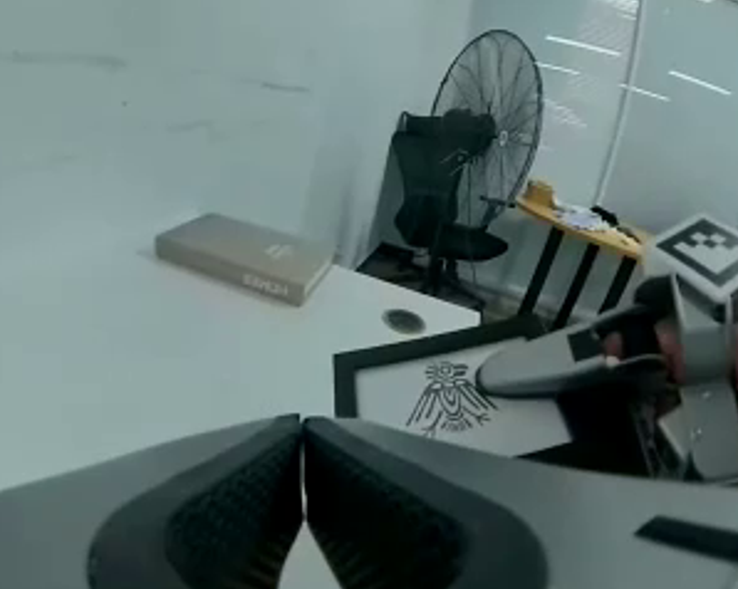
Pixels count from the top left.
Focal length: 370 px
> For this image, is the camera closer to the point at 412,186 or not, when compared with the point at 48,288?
no
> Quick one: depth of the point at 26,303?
The depth is 0.37 m.
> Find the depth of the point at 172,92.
That's 0.54 m.
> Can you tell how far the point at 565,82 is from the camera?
2.16 m.
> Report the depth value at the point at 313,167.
Looks like 1.25 m.
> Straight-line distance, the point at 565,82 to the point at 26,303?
Around 2.88 m.
